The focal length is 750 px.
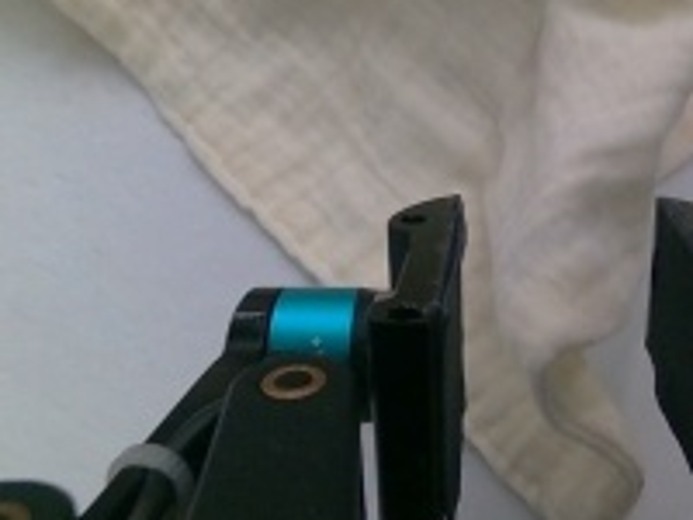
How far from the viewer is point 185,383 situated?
17.3 cm

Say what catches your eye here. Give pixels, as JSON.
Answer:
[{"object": "cloth", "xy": [445, 36]}]

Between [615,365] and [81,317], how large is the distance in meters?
0.121

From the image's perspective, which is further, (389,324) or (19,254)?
(19,254)

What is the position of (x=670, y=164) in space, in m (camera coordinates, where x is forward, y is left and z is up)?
(0.181, -0.083, 0.024)

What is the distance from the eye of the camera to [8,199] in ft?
0.673

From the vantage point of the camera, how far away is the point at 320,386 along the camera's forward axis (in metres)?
0.070

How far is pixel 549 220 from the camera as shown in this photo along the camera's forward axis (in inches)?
5.46

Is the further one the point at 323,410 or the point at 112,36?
the point at 112,36

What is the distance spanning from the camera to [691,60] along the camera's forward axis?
0.410 ft

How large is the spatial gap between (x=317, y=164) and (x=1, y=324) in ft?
0.261

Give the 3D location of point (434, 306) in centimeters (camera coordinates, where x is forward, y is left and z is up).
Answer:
(7.6, -0.9, -0.5)

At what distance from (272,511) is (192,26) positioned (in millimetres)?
181

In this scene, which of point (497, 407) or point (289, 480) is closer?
point (289, 480)

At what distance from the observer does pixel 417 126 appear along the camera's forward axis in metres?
0.185

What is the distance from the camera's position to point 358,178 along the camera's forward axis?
7.41 inches

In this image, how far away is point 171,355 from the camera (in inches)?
6.96

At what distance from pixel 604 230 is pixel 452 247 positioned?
2.51 inches
